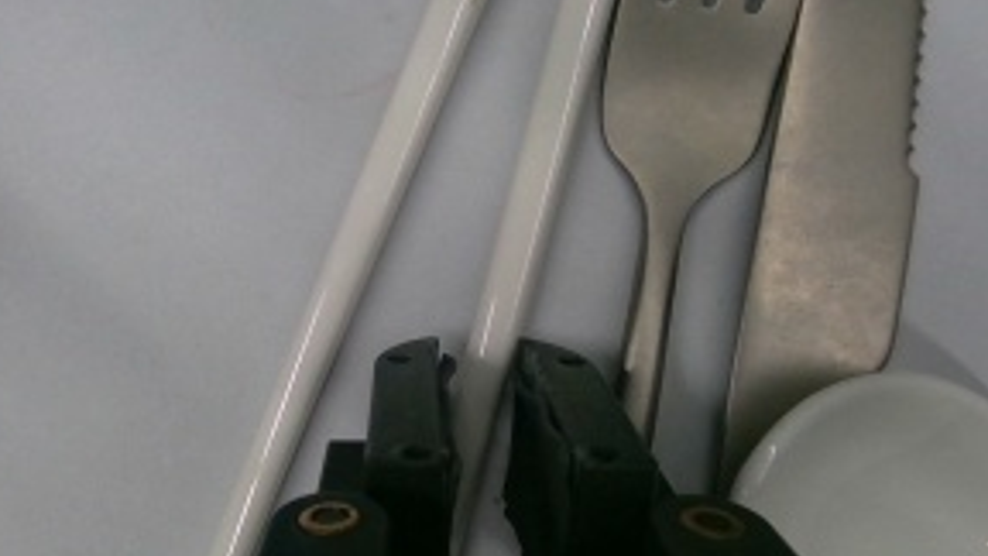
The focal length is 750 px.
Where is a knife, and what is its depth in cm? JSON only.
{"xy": [831, 241], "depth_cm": 10.3}
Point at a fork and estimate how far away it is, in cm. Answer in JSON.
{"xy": [701, 36], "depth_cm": 10.2}
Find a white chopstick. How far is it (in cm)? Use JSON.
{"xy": [283, 430], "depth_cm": 11.3}
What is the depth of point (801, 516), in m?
0.103
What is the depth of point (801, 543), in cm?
10.3
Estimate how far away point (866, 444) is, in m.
0.100
